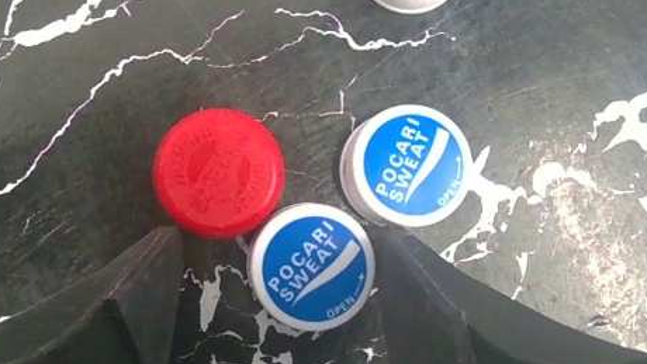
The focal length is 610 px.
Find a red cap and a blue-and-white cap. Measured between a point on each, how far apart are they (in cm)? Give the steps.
Red cap: pixel (217, 162), depth ~ 14.6 cm
Blue-and-white cap: pixel (312, 260), depth ~ 14.6 cm
Difference in the image plane ~ 3.3 cm
Depth difference = 14.6 - 14.6 = 0.0 cm
Total distance = sqrt(difference in the image plane**2 + depth difference**2) = sqrt(3.3**2 + 0.0**2) = 3.3 cm
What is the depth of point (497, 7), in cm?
16.6
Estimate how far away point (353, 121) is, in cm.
16.0
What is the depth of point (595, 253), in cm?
16.1
